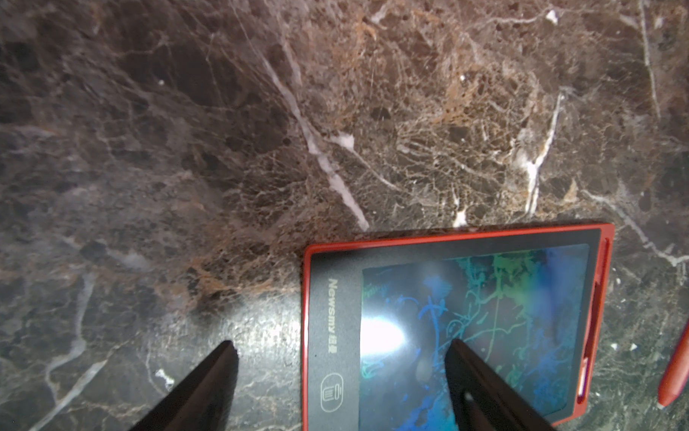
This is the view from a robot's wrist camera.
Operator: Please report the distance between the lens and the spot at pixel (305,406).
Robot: 12.7 cm
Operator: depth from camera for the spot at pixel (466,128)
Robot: 13.7 cm
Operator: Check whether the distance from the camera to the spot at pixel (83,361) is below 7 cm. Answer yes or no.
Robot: No
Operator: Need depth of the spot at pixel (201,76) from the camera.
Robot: 9.7 cm
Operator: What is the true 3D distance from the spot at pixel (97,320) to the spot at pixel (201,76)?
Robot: 9.8 cm
